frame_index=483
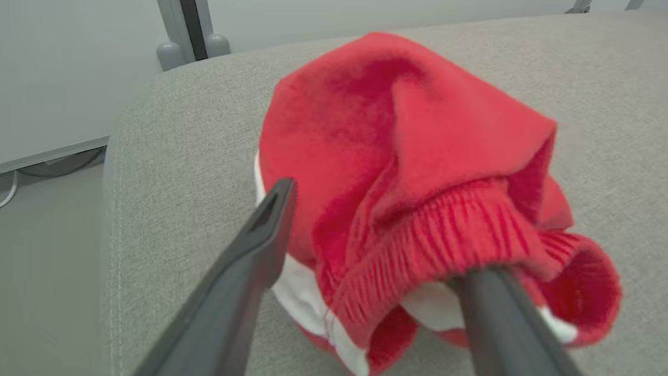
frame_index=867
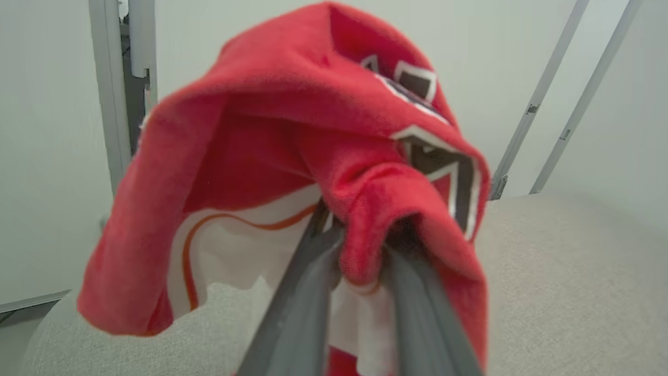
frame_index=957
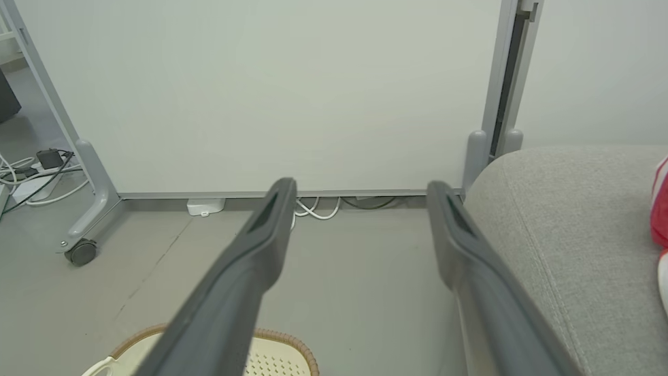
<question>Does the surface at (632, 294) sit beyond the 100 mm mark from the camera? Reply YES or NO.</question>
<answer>YES</answer>
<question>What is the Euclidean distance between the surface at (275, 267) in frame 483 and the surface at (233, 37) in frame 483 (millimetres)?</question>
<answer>645</answer>
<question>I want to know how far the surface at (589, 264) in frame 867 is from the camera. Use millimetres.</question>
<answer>534</answer>
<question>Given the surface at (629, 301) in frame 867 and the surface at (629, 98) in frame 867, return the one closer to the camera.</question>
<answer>surface at (629, 301) in frame 867</answer>
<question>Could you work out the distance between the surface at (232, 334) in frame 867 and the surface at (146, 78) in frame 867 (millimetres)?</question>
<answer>414</answer>
